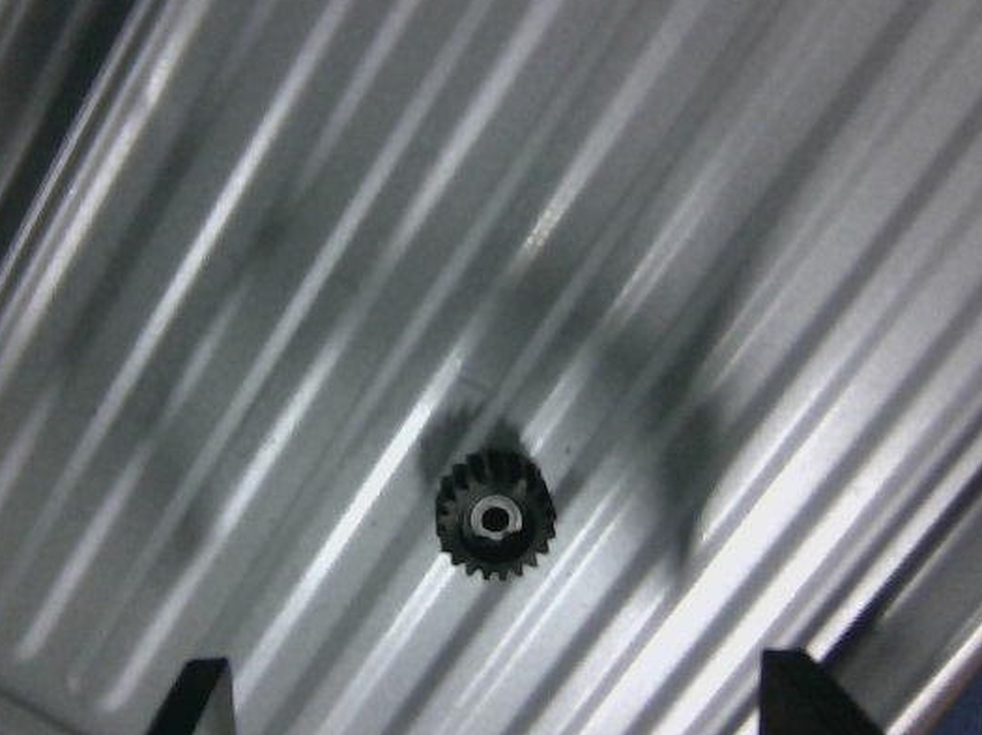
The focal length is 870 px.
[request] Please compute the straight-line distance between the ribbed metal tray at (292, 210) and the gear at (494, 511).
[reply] roughly 6.4 centimeters
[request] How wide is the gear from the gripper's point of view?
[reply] roughly 2.1 centimeters
